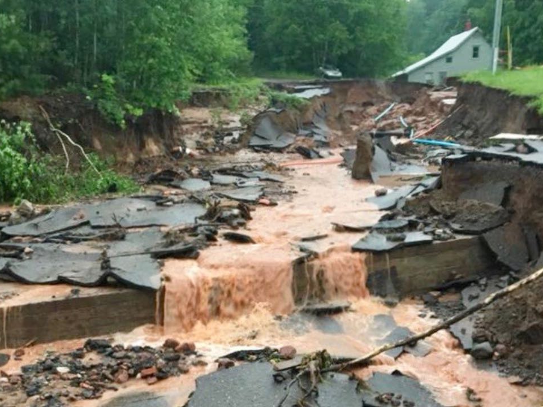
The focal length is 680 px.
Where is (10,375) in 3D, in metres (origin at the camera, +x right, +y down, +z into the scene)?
(-3.06, 2.01, 7.85)

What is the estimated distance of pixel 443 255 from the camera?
11082 millimetres

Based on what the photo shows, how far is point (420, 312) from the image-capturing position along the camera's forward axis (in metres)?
10.4

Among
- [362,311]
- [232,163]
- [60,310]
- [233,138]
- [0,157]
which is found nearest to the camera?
[60,310]

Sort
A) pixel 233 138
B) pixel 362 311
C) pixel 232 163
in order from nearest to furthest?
pixel 362 311, pixel 232 163, pixel 233 138

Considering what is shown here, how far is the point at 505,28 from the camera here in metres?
37.1

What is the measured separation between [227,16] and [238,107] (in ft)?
12.4

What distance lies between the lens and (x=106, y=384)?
775cm

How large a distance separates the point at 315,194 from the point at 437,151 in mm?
7447

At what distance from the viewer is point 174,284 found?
947 cm

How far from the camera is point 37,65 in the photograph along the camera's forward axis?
645 inches

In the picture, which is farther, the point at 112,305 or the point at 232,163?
the point at 232,163

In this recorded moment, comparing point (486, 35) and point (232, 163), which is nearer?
point (232, 163)

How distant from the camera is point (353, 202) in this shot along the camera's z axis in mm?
14794

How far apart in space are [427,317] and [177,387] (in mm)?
4227

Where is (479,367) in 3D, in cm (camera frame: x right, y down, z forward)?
(269, 212, 881)

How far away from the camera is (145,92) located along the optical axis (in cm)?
1784

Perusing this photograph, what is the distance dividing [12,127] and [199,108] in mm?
11738

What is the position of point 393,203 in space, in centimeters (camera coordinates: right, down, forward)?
(245, 1, 1365)

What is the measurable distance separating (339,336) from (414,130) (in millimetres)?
18451

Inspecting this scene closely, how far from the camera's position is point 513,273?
10.9 m

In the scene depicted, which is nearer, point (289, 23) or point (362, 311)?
point (362, 311)

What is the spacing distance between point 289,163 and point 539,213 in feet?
34.3
